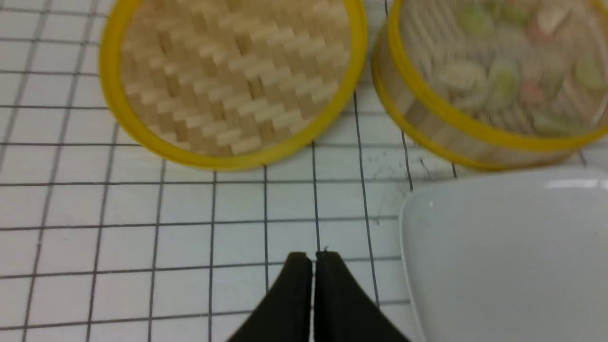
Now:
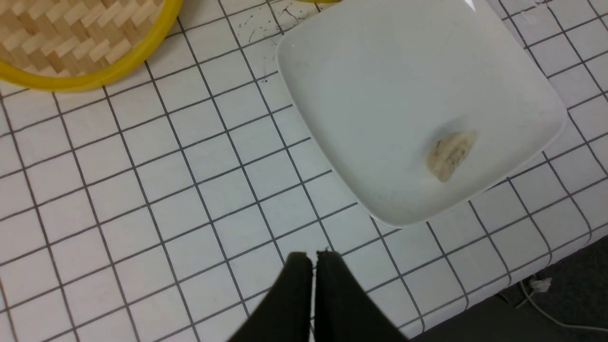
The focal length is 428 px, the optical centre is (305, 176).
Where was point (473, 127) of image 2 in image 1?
out of view
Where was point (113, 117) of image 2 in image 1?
[212, 204]
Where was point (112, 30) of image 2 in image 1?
[248, 122]
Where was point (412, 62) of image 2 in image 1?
[538, 264]
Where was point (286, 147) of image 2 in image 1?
hidden
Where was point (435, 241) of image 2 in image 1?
out of view
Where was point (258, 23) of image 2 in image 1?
[389, 164]
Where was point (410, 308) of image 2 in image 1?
out of view
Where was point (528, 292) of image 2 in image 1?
out of view
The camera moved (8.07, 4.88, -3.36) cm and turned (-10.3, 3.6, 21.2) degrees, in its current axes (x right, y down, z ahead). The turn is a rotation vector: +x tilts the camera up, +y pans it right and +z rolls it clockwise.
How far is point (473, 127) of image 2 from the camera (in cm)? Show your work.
Same point in image 1: out of view, so can't triangulate
Estimated depth ~ 43.5 cm
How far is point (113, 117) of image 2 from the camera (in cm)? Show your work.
Same point in image 1: (212, 204)
Lens distortion: small
With the camera's turn undone = (212, 204) rotated by (10.3, -3.6, -21.2) degrees = (187, 166)
Disparity in x = 187 - 113 = 74 px
Pixels from centre = 187 - 305 = -118 px
Depth = (focal length * move right - pixels from centre * move ahead) / disparity = (428 * 8.07 - (-118) * (-3.36)) / 74 = (3453.96 - 396.48) / 74 = 3057.48 / 74 = 41.3 cm
